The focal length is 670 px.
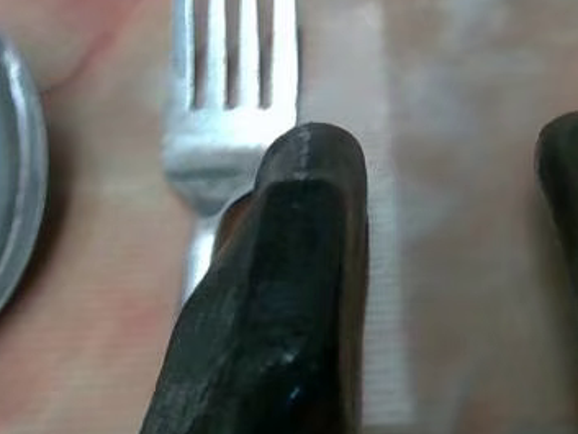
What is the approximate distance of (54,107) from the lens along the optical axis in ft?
0.409

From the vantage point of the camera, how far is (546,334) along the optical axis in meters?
0.093

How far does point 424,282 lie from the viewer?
100mm

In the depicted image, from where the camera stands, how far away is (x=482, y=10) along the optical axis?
122 mm

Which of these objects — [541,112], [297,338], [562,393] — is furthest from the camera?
[541,112]

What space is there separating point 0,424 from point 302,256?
0.053 meters

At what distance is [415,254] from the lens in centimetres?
10.2

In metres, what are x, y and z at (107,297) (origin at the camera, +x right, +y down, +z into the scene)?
(-0.027, 0.012, 0.105)

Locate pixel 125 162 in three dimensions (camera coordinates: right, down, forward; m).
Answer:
(-0.027, -0.009, 0.115)

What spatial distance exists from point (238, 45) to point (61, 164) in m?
0.038

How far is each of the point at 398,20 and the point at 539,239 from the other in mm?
51

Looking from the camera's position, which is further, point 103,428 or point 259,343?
point 103,428

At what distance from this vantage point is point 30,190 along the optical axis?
0.110 metres

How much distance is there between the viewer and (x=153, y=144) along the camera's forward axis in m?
0.117

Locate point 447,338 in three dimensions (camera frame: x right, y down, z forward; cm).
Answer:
(2.3, 1.7, 9.6)

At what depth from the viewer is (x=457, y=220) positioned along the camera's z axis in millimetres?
103

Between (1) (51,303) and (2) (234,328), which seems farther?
(1) (51,303)

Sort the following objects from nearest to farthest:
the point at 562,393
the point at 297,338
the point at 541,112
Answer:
the point at 297,338
the point at 562,393
the point at 541,112

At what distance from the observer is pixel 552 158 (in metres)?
0.103

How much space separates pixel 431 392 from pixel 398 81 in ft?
0.178

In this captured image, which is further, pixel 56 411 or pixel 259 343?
pixel 56 411
